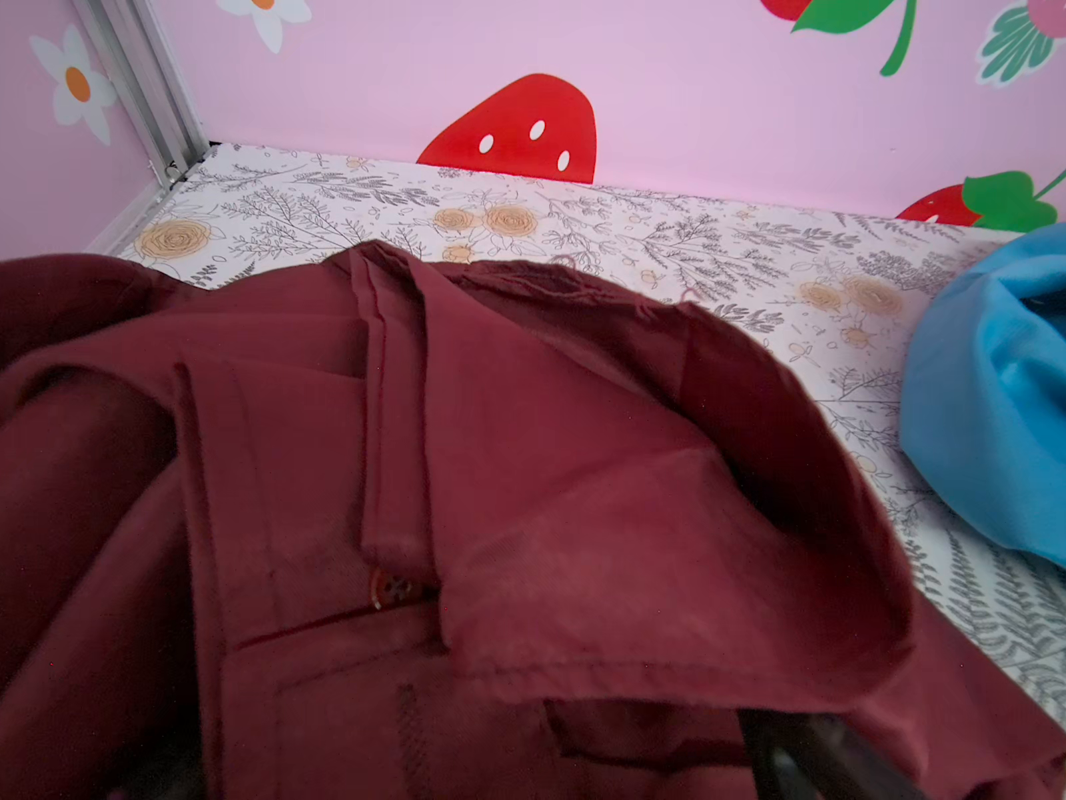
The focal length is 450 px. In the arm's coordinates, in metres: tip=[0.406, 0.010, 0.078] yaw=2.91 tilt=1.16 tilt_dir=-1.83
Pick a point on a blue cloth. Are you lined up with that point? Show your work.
Blue cloth: at (1042, 359)
Going straight down, the gripper lands at: (506, 725)
Gap right in the picture ≈ 0.229 m
Gap up in the picture ≈ 0.118 m
Picture right, in the arm's axes = (cos(yaw), sin(yaw)) = (cos(2.91), sin(2.91)) = (-0.973, 0.230)
Picture up, in the arm's axes = (-sin(yaw), cos(yaw)) = (-0.230, -0.973)
Move = gap right × picture right + gap up × picture up = 0.229 × (-0.973, 0.230) + 0.118 × (-0.230, -0.973) = (-0.250, -0.062) m
Goal = tip + move = (0.406, 0.010) + (-0.250, -0.062) = (0.156, -0.052) m
Distance to move = √((-0.250)² + (-0.062)²) = 0.258 m
Lined up (within 0.02 m)? 0.258 ≥ 0.02, so no
